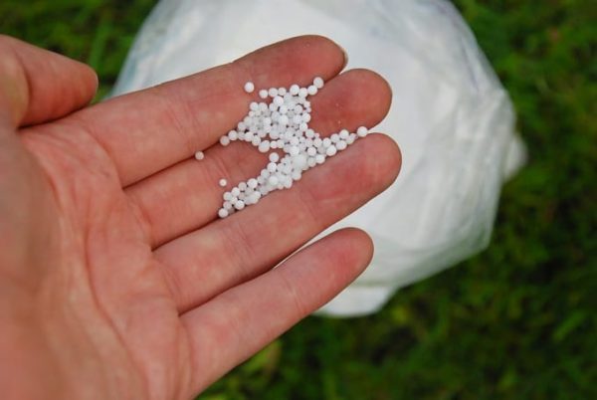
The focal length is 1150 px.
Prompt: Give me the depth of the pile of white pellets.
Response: 33.4 centimeters

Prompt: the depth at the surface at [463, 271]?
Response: 41.0 centimeters

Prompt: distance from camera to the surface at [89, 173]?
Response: 30.7 centimeters

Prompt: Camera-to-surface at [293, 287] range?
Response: 31.3 centimeters

